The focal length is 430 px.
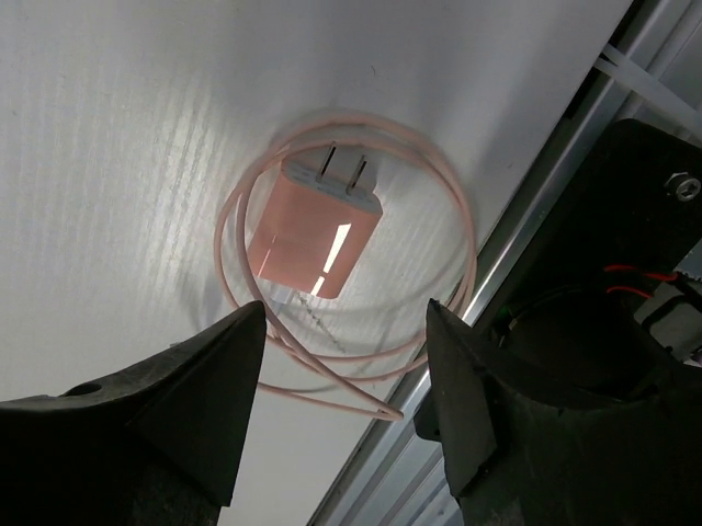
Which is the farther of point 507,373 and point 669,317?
point 669,317

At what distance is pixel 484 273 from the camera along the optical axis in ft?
0.689

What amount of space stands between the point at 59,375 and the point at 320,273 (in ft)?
0.537

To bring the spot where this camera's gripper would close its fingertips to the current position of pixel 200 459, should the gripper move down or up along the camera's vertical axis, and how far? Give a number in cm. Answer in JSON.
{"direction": "down", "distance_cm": 2.4}

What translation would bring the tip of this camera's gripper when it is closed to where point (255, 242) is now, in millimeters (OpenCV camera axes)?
(-36, -26, 21)

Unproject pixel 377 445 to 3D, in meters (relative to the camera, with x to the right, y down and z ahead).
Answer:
(0.012, 0.119, 0.276)

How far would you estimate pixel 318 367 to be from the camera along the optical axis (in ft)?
0.740

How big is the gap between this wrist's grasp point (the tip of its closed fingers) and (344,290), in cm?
6.3

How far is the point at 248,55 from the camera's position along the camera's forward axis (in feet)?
0.504

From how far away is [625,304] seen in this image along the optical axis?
20.5 centimetres

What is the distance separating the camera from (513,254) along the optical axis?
20.4cm

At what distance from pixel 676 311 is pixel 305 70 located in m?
0.218

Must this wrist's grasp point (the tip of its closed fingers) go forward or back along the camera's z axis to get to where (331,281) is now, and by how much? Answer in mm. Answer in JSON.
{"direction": "forward", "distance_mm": 26}

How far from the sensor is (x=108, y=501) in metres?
0.063

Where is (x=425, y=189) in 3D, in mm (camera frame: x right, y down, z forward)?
(28, -31, 186)

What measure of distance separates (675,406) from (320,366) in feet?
0.659

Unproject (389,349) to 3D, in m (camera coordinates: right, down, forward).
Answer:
(0.017, 0.048, 0.235)

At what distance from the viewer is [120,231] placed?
0.186 meters

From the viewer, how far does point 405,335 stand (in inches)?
9.08

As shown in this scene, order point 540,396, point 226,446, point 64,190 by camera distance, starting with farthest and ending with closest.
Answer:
point 64,190 > point 226,446 > point 540,396

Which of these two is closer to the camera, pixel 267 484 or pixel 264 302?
pixel 264 302

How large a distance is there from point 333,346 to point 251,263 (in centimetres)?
7.9

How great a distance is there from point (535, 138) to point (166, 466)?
0.172m

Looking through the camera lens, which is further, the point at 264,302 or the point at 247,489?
the point at 247,489

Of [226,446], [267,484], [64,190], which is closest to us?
[226,446]

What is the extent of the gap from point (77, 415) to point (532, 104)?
17.7 centimetres

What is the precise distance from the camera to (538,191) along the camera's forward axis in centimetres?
18.8
